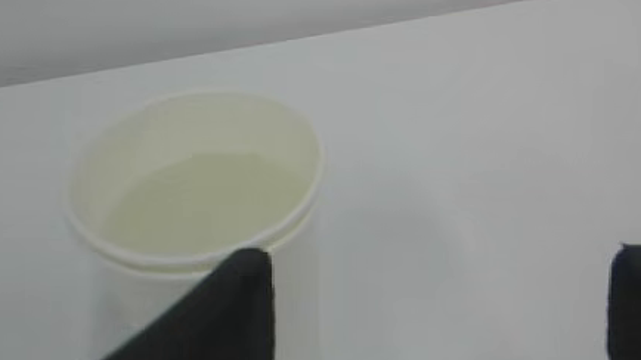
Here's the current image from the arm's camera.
Prompt: Along the approach direction, how far is the paper cup at (198,208) past the fingertips? (in mm) A rough figure will do. Number only.
Response: 91

Prompt: Compared with the jaws, is the paper cup at (198,208) on the left or the right?
Response: left

